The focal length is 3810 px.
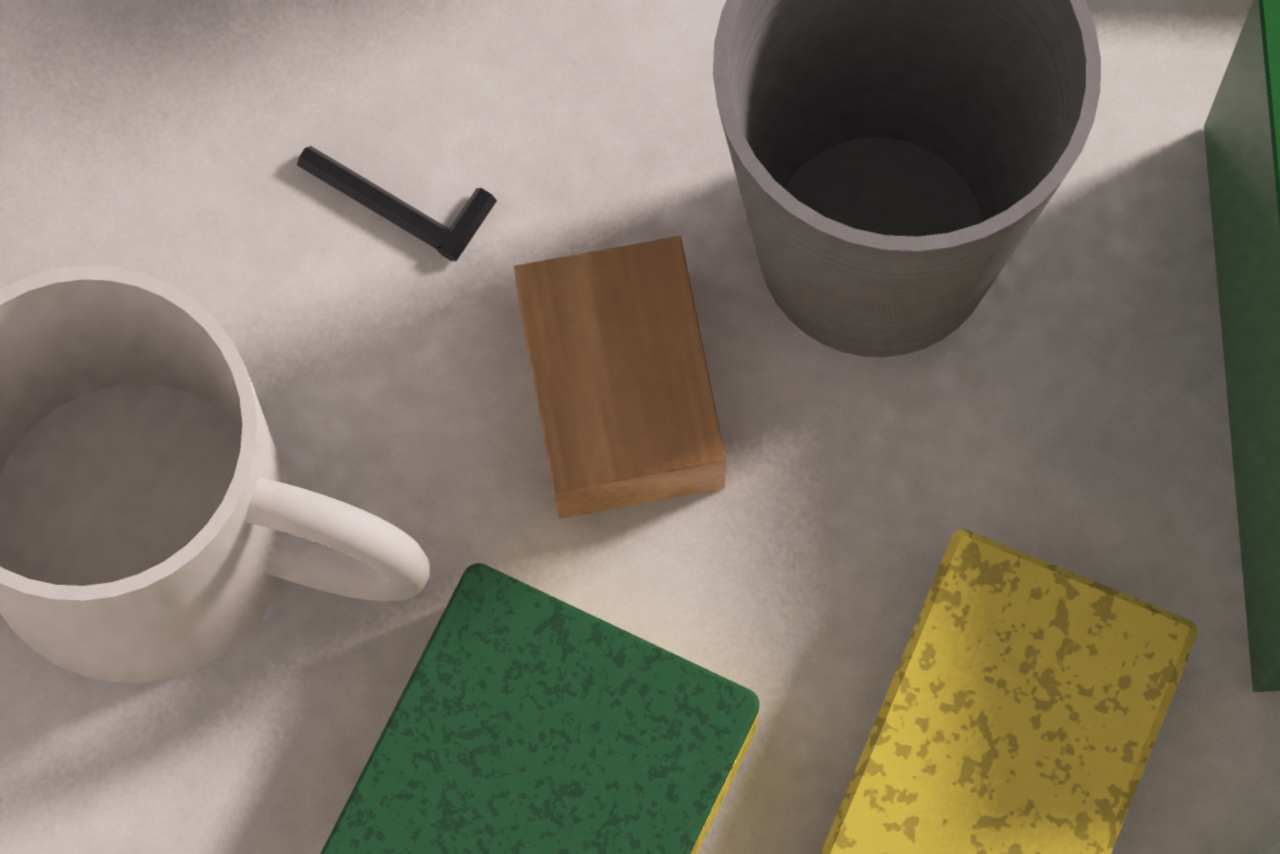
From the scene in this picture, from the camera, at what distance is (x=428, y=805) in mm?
813

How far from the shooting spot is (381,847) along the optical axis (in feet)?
2.66

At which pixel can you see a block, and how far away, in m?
[620, 377], 0.844 m

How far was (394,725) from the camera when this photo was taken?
2.684ft

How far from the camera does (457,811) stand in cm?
81.3

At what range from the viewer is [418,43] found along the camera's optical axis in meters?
0.89

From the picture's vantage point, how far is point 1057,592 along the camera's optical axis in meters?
0.82

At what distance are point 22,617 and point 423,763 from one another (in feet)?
0.30

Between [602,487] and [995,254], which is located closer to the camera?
[995,254]

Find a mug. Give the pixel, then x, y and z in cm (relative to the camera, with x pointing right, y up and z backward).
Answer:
[148,480], at (-11.1, -1.2, -85.8)

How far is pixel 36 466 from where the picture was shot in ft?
2.82

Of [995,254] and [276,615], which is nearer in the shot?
[995,254]

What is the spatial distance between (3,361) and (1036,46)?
230 mm

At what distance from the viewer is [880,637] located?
2.795 feet

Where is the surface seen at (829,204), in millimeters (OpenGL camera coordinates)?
(44, 51, -875)

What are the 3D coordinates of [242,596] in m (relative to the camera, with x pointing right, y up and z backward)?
(-0.086, -0.037, -0.826)

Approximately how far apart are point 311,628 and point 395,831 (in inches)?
2.44

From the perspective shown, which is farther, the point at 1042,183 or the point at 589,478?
the point at 589,478

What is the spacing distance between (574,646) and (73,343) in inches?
5.02
